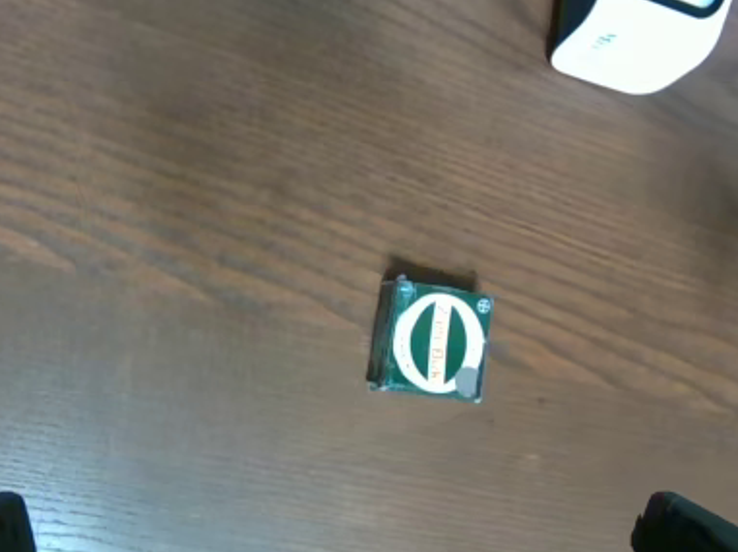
What's the dark green ointment box @ (432, 318)'s width in inches?
Answer: 2.6 inches
How far away from the viewer does the dark green ointment box @ (432, 318) sit in inches?
Answer: 14.2 inches
